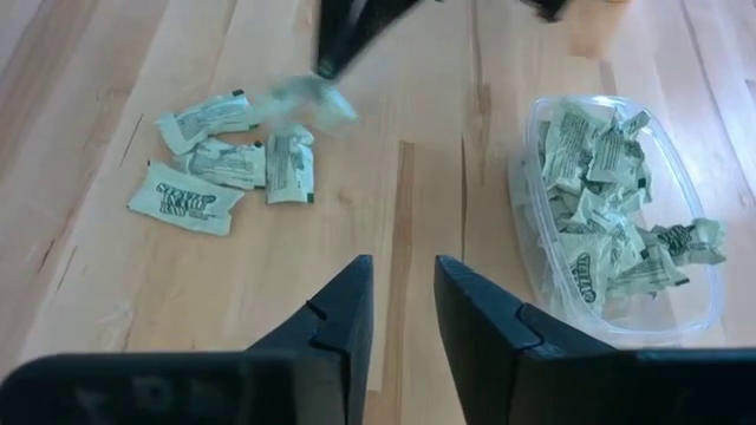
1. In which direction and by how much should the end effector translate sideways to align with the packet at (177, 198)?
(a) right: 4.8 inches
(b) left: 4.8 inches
(b) left: 4.8 inches
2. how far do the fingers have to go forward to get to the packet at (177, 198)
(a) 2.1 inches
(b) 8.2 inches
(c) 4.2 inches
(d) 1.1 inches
(c) 4.2 inches
